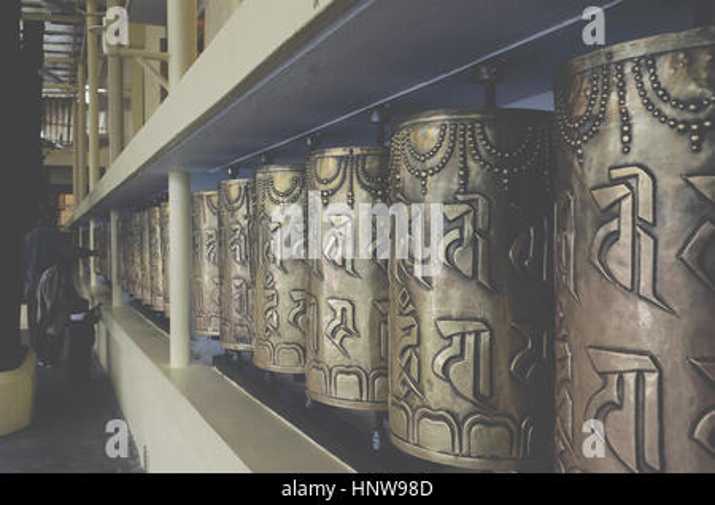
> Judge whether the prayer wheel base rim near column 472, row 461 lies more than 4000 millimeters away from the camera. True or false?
false
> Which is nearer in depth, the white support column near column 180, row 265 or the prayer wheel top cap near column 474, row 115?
the prayer wheel top cap
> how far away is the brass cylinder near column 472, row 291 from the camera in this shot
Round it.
175 centimeters
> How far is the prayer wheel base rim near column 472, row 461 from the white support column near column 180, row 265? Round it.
216 centimeters
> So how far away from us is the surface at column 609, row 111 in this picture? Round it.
147 centimeters
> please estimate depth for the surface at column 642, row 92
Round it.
143 centimeters
